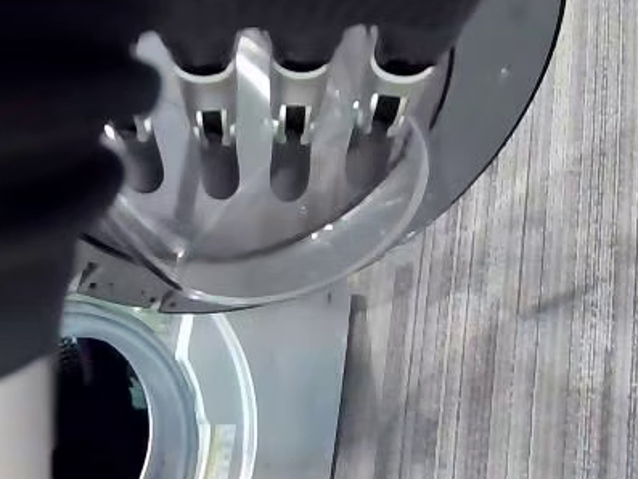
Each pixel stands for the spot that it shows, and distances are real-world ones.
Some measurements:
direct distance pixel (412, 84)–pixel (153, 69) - 0.075 m.
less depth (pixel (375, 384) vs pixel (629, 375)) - Pixel (629, 375).
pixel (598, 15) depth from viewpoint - 0.568 m.
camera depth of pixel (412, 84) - 0.138 m.
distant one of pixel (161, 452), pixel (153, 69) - Pixel (161, 452).
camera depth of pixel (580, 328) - 0.506 m.
